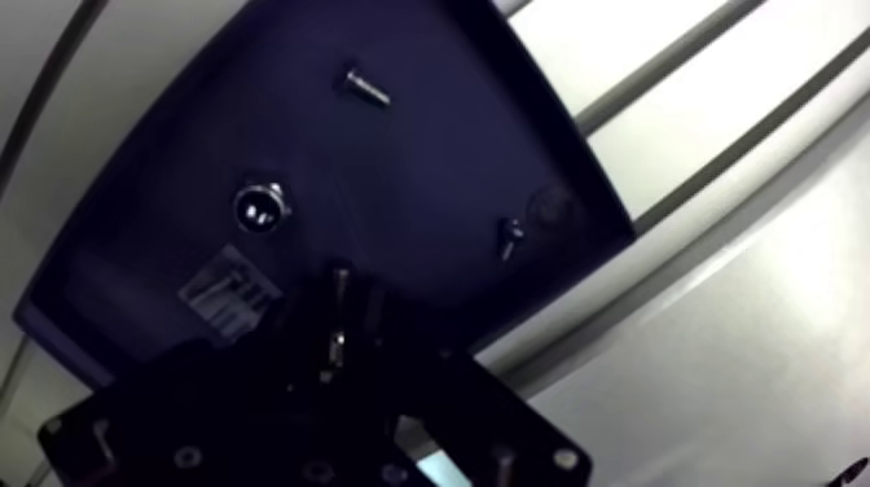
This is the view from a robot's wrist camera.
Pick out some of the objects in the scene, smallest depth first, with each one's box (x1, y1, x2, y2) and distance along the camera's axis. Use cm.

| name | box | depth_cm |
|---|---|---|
| silver metal screw | [173, 446, 203, 470] | 8.1 |
| silver metal screw | [554, 448, 579, 471] | 9.2 |
| silver metal screw | [344, 67, 391, 108] | 13.6 |
| dark blue plastic tray | [16, 0, 633, 386] | 15.4 |
| shiny metal dome nut | [233, 183, 293, 234] | 15.5 |

